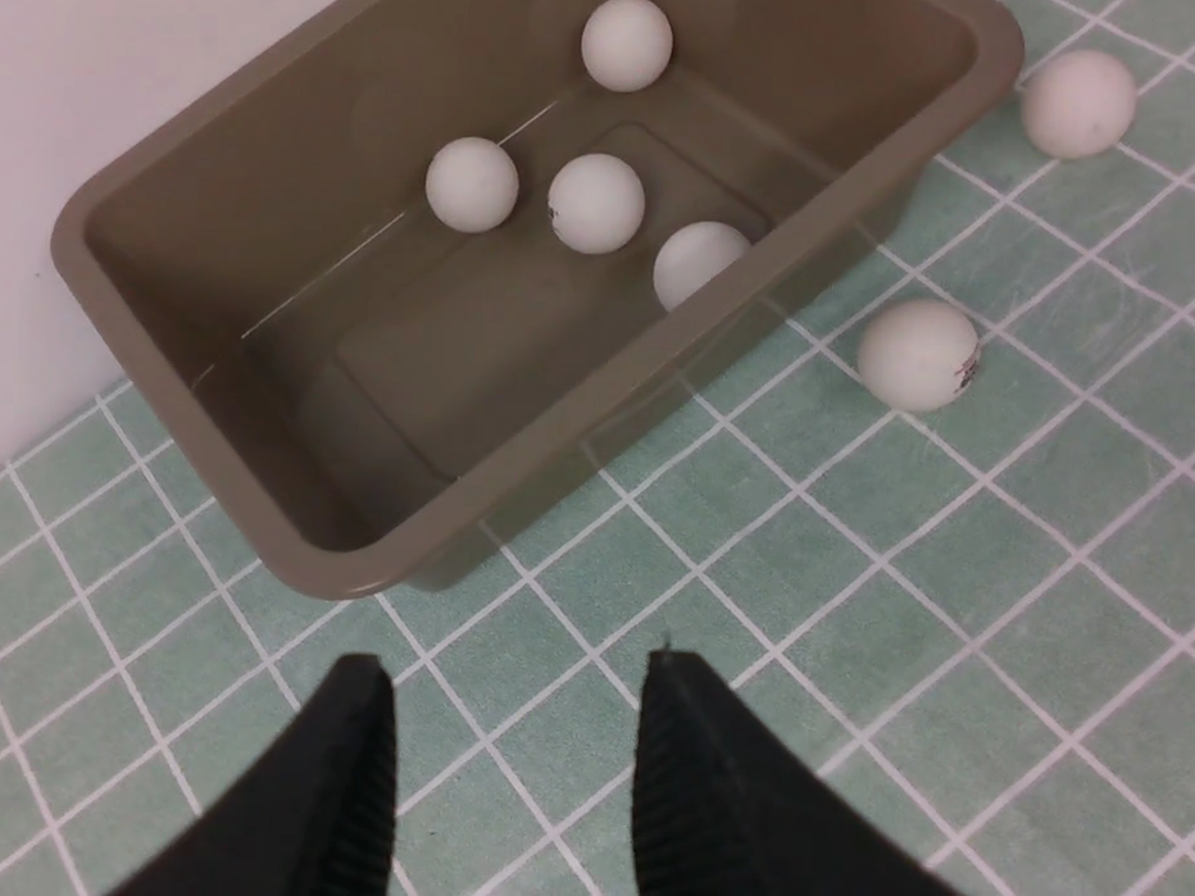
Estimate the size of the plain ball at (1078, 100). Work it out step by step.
Real size ≈ 4.0 cm
Edge pixels: (1078, 50), (1078, 158)
Size in pixels = 158 − 50 = 108 px
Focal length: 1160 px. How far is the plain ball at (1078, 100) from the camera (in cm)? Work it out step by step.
Distance = focal length × real size / size in pixels = 1160 × 4.0 / 108 = 43.0 cm
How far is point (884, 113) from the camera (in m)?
0.446
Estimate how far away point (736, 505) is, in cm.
42.4
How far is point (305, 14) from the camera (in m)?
0.476
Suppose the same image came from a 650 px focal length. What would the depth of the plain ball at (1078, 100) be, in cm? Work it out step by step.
Distance = focal length × real size / size in pixels = 650 × 4.0 / 108 = 24.1 cm
